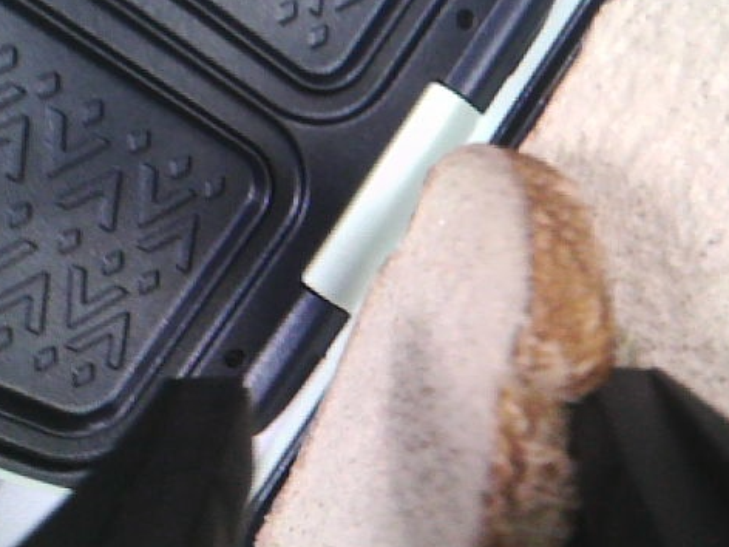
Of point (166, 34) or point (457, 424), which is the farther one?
point (166, 34)

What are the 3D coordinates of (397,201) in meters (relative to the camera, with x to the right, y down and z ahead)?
(0.011, -0.023, 0.240)

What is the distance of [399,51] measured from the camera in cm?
23.3

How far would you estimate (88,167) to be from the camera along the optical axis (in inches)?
8.40

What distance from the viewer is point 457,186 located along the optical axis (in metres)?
0.115

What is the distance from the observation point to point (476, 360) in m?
0.107

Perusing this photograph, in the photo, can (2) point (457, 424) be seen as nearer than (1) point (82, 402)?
Yes

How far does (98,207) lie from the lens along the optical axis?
0.217 m

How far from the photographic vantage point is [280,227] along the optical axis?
0.236 m

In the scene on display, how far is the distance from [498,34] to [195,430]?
0.578 ft

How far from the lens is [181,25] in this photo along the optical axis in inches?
8.30

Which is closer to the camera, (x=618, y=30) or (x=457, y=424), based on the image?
(x=457, y=424)

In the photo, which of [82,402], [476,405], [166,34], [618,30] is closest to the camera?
[476,405]

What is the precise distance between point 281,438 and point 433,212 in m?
0.144

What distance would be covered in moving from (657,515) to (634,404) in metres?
0.020

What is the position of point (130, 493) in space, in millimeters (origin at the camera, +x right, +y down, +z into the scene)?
(-28, 26, 96)

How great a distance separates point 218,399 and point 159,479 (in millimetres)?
18

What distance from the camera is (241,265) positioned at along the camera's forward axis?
9.30 inches

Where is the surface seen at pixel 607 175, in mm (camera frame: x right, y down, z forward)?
(55, -22, 171)

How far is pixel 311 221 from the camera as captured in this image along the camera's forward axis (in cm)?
23.7

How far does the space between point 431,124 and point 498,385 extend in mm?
146

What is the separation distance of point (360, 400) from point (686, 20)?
4.92 inches

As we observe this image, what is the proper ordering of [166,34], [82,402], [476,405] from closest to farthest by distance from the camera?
1. [476,405]
2. [166,34]
3. [82,402]
